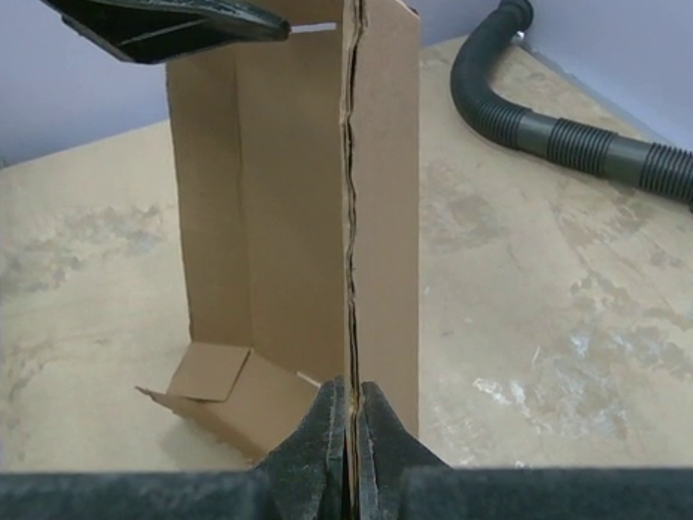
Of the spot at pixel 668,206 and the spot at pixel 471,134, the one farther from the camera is the spot at pixel 471,134.
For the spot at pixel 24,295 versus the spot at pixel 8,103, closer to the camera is the spot at pixel 24,295.
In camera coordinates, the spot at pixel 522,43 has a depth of 93 cm.
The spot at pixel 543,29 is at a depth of 89 cm.
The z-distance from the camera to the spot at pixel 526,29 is 92 cm.
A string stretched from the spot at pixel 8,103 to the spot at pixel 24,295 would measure 29 cm.
